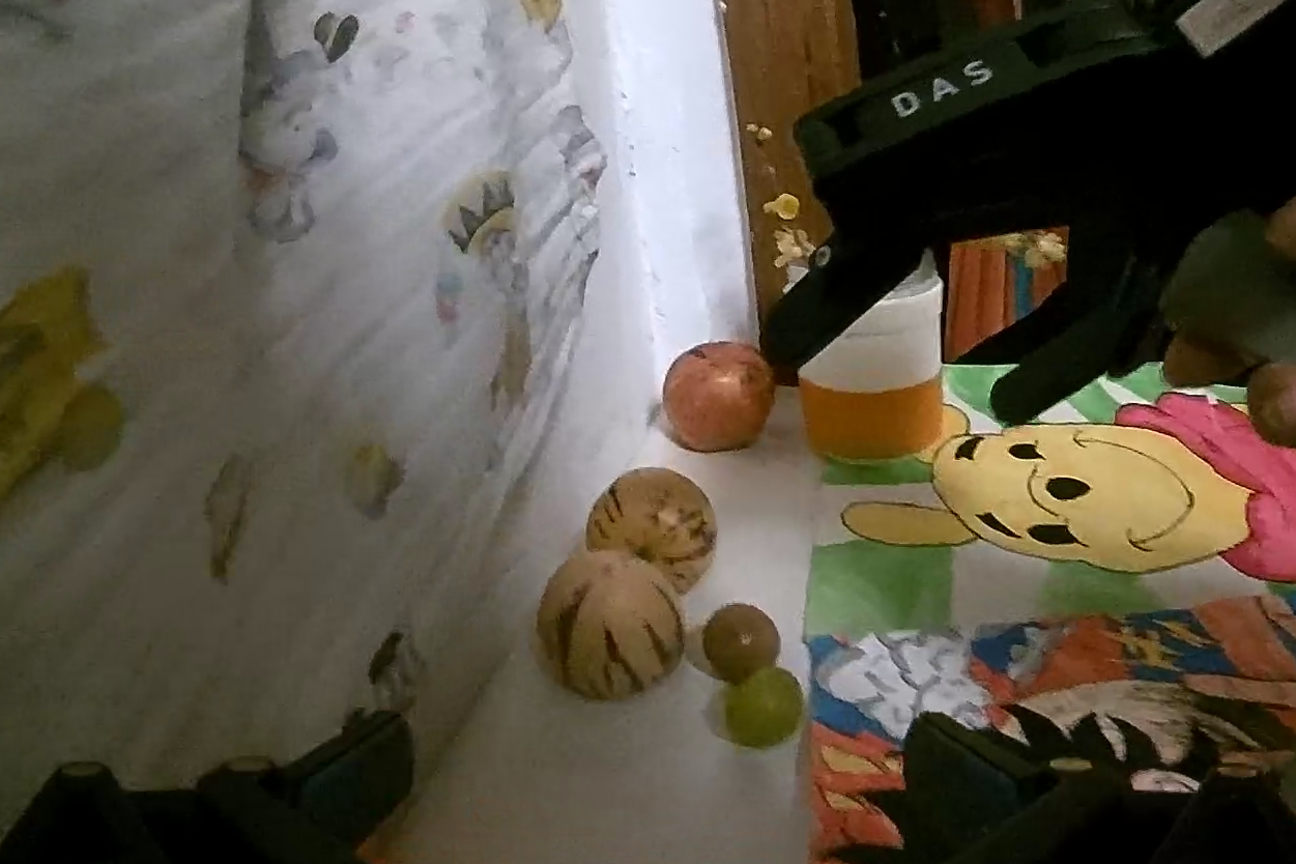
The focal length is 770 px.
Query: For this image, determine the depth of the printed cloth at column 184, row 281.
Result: About 110 mm
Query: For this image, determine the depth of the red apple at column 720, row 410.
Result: About 420 mm
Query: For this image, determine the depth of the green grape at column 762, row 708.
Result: About 238 mm
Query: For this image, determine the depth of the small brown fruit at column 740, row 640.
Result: About 261 mm
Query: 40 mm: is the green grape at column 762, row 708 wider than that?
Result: Nope
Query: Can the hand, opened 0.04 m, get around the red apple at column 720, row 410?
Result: Nope
